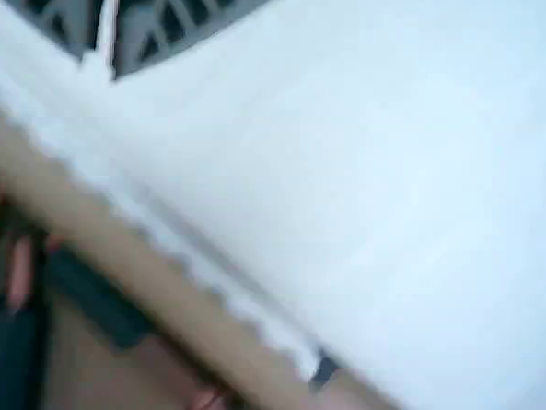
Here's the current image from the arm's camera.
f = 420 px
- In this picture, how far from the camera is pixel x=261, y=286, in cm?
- Approximately 29.5 cm.
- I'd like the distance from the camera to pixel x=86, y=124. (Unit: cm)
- Approximately 31.0 cm.
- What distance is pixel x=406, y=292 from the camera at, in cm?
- Approximately 30.5 cm.
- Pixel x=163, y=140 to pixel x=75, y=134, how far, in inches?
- Approximately 2.6 in.
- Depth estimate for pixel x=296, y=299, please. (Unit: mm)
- Approximately 296 mm.
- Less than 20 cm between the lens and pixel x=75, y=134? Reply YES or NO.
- NO.
